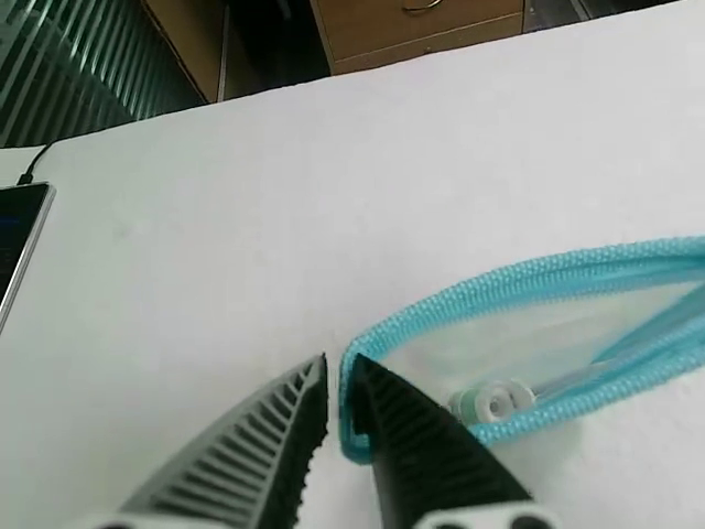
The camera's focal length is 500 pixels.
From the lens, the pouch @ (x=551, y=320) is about 0.296m away.
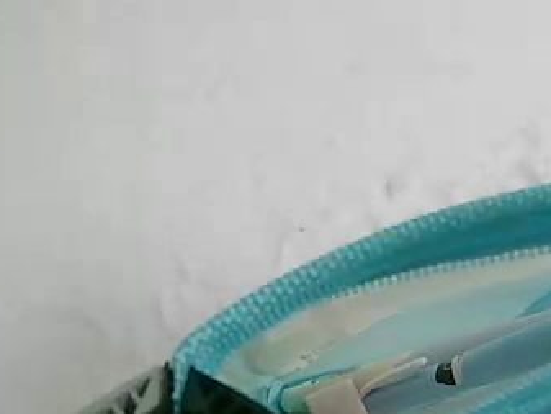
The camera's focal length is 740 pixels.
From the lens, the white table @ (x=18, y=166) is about 0.342m away.
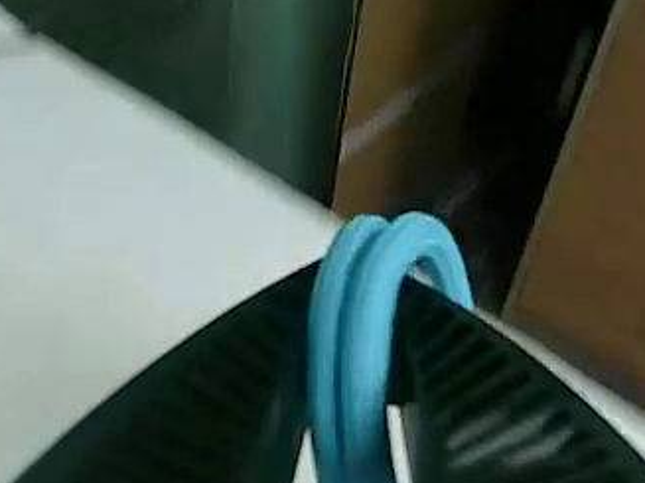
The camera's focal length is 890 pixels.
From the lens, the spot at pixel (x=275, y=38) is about 1.131m away.
